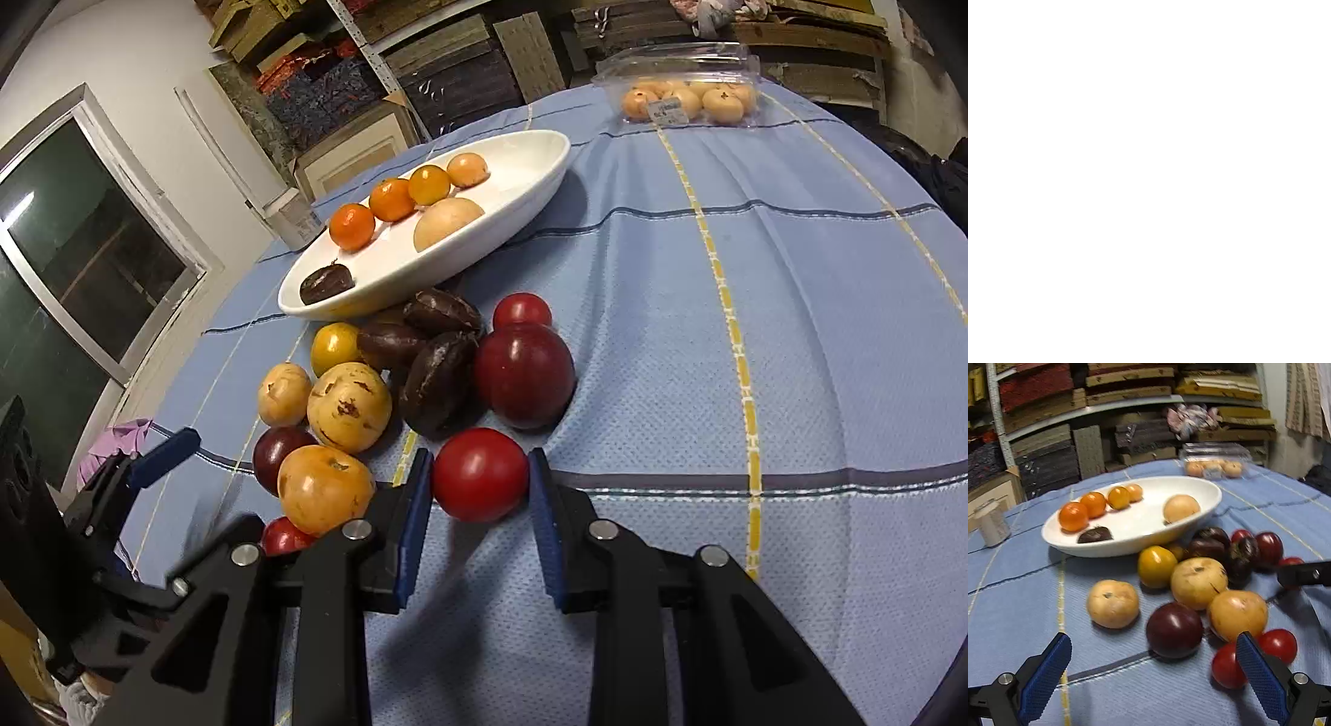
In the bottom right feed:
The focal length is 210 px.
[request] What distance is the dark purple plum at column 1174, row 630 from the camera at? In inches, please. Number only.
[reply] 5.2
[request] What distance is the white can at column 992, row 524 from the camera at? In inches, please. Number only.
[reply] 12.8
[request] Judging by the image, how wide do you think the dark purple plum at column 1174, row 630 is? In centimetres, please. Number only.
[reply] 3.8
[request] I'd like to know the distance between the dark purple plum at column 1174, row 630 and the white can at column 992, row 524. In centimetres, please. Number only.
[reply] 40.8
